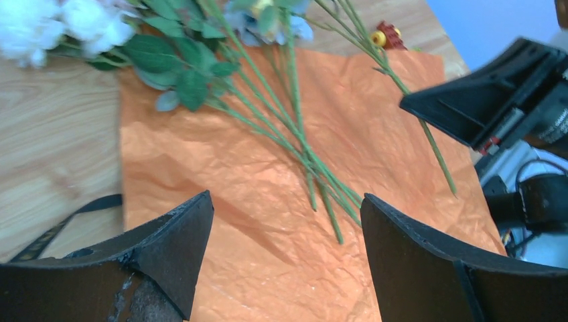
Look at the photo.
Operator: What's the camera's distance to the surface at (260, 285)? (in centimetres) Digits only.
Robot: 31.1
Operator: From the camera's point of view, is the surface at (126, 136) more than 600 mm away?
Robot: No.
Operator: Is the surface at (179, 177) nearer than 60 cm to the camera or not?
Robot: Yes.
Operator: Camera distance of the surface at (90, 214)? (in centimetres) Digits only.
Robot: 26.9
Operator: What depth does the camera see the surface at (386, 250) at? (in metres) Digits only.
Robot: 0.110
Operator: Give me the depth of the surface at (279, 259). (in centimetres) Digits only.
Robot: 32.8
